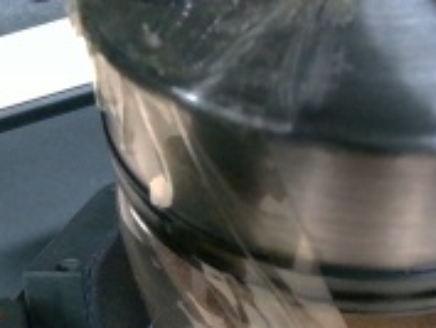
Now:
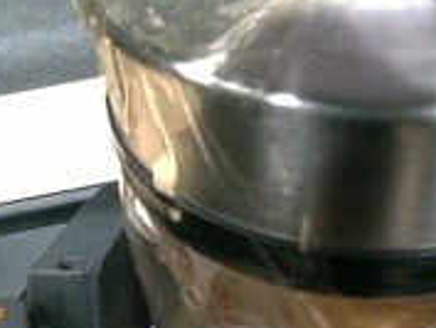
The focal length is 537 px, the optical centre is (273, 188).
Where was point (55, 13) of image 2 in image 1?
out of view
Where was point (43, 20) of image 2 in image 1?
out of view
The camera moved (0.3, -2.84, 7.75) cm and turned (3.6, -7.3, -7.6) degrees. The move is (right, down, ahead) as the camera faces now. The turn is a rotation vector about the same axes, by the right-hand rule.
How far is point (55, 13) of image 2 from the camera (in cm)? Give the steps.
In image 1: out of view, so can't triangulate
Depth by eye ≈ 160.6 cm
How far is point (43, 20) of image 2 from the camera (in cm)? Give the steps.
In image 1: out of view, so can't triangulate
Depth by eye ≈ 157.8 cm
